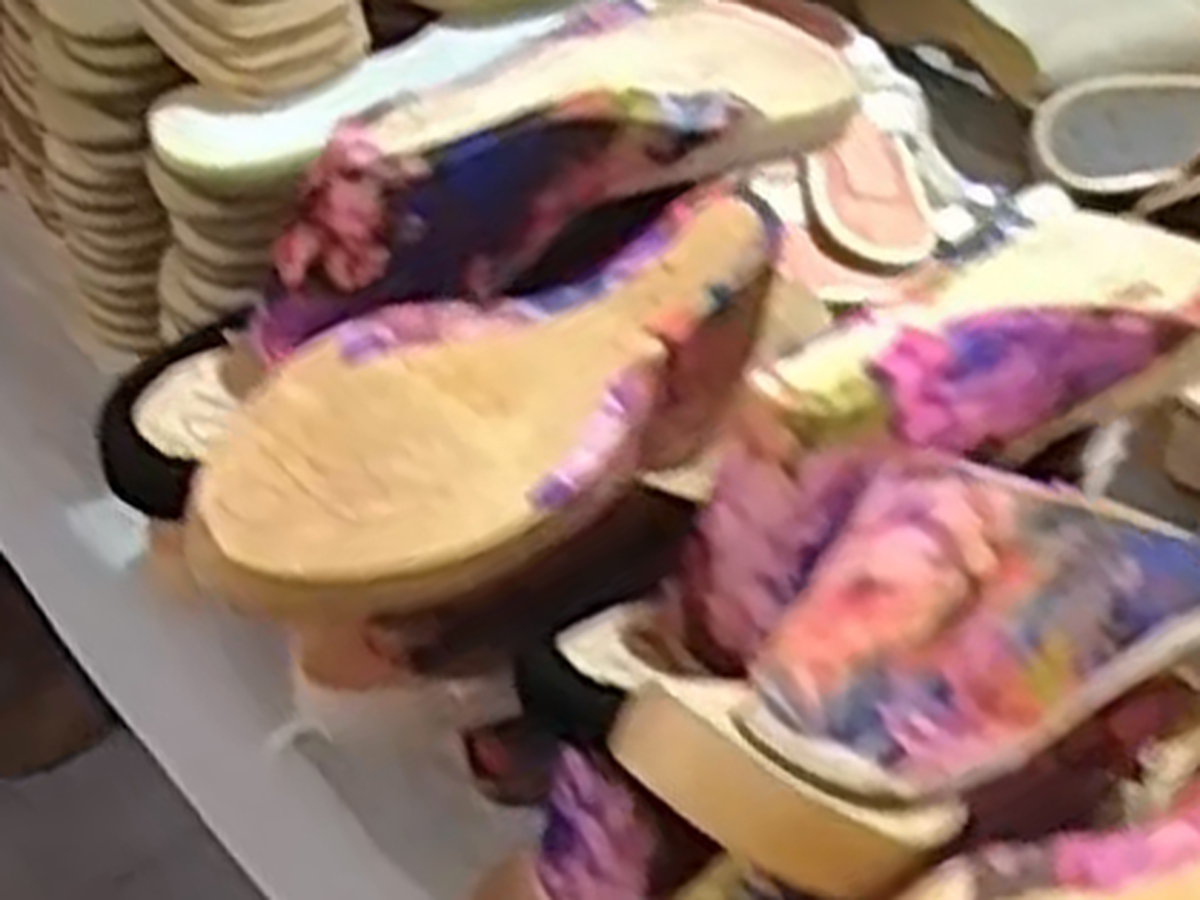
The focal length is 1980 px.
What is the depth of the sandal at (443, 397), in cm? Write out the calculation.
Opposite edges: (184, 540), (761, 330)
True span ≈ 18.2 cm
Span in the image = √((761 − 184)² + (540 − 330)²) = 614 px
Distance from the camera = focal length × true span ÷ span in the image = 1980 × 18.2 ÷ 614 = 58.7 cm
